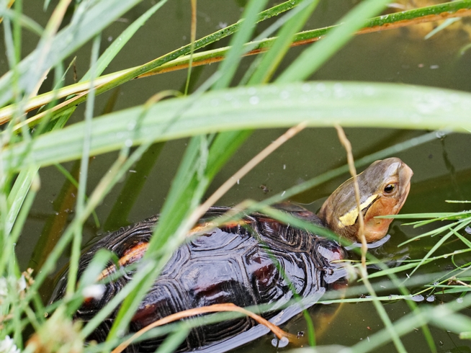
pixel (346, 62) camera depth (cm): 41.2
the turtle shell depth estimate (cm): 29.8
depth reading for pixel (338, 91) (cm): 17.9
